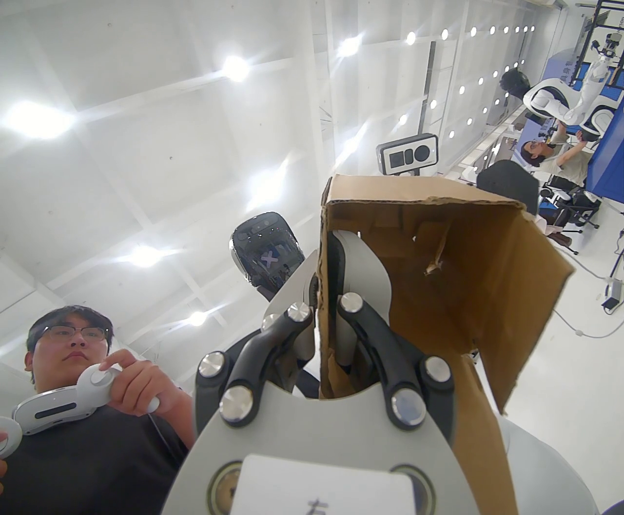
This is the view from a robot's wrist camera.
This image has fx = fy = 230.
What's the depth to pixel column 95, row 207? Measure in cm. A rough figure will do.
The camera is 292 centimeters from pixel column 95, row 207.
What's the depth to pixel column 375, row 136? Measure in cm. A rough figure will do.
The camera is 470 centimeters from pixel column 375, row 136.
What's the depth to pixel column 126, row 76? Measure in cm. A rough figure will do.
The camera is 257 centimeters from pixel column 126, row 76.
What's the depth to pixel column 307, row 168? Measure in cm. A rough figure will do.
The camera is 419 centimeters from pixel column 307, row 168.
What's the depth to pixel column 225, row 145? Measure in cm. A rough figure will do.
The camera is 343 centimeters from pixel column 225, row 145.
